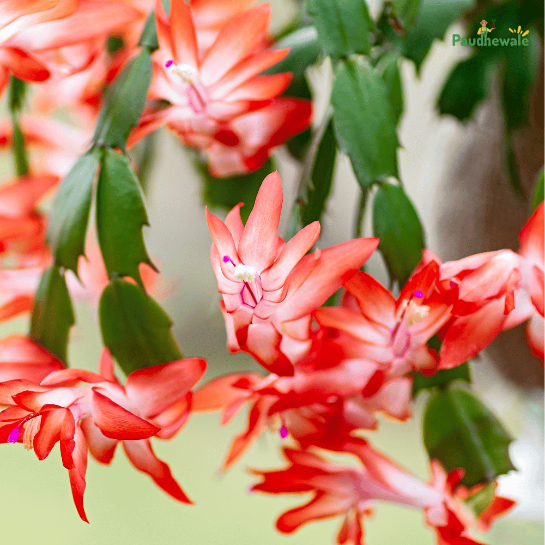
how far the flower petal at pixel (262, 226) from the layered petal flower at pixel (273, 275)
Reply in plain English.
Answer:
The distance of the flower petal at pixel (262, 226) from the layered petal flower at pixel (273, 275) is about 1.6 cm.
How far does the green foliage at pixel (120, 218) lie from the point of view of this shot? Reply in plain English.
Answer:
The camera is separated from the green foliage at pixel (120, 218) by 30.1 cm.
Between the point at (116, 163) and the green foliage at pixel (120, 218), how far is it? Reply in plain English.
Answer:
The distance separating the green foliage at pixel (120, 218) and the point at (116, 163) is roughly 2.1 cm.
